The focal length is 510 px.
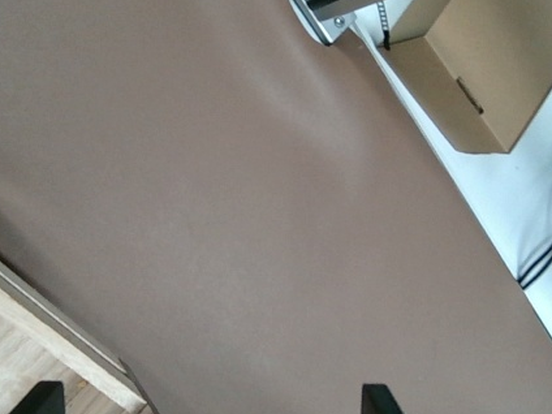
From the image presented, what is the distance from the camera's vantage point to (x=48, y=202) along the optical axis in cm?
38.6

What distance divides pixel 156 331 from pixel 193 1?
0.29 meters

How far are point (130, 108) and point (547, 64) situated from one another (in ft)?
1.45

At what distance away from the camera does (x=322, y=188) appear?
50.9cm

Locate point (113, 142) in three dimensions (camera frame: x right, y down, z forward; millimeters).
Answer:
(-132, -52, 405)

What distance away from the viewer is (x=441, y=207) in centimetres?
59.4

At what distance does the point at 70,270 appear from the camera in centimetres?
39.9

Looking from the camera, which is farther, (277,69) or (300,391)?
(300,391)

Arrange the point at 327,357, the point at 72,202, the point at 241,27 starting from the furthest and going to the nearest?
the point at 327,357
the point at 241,27
the point at 72,202

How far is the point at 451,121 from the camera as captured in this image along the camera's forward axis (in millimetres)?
558

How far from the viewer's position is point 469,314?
63.8 centimetres

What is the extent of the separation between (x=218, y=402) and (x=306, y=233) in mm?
186

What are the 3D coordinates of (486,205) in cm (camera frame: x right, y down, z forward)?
(25.6, -0.2, 63.1)

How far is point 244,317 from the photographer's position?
482 mm

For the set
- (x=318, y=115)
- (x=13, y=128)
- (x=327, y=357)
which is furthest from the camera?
(x=327, y=357)

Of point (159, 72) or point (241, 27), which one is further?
point (241, 27)

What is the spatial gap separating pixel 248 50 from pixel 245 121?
0.208 feet

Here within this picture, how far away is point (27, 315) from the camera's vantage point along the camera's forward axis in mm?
229

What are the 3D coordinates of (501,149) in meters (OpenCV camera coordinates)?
(0.237, -0.061, 0.546)

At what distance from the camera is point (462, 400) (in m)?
0.65

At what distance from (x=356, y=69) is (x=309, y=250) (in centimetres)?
18.7
